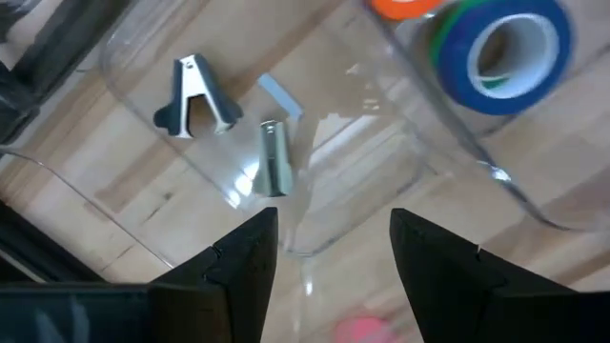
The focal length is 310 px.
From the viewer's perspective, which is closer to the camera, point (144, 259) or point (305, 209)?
point (305, 209)

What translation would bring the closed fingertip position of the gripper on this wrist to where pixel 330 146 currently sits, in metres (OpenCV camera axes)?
(0.007, -0.041, 0.128)

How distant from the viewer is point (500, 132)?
230mm

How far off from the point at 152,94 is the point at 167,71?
2.1cm

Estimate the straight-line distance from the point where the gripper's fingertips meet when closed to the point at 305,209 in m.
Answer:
0.15

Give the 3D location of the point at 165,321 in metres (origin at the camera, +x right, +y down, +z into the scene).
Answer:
(-0.017, 0.017, 0.036)

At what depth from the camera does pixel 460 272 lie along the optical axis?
0.218 ft

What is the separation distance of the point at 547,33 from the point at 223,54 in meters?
0.19

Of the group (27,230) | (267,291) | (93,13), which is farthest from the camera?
(27,230)

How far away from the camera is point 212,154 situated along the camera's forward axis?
0.24 m

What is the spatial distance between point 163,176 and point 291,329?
0.625ft

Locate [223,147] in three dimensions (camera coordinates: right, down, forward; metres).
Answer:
(-0.066, -0.021, 0.241)

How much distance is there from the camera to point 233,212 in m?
0.26

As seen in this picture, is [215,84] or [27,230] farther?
[27,230]

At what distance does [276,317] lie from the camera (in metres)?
0.30

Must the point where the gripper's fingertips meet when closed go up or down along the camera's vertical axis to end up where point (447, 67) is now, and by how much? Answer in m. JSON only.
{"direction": "up", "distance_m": 0.079}

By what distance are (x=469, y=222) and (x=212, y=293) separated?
0.26m

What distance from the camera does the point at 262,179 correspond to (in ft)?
0.78

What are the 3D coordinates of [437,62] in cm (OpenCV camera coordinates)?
(8.0, -7.0, 19.1)

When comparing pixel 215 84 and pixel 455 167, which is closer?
pixel 215 84

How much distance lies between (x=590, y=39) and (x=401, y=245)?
0.738 ft

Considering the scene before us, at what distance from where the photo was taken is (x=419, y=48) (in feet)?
0.69

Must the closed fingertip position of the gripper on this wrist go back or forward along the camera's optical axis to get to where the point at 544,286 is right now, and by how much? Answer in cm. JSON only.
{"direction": "back", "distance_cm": 5.1}

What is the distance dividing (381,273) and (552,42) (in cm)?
20.8

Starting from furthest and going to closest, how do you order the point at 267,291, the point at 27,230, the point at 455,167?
the point at 27,230 > the point at 455,167 > the point at 267,291

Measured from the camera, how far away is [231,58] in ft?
0.71

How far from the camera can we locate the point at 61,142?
9.61 inches
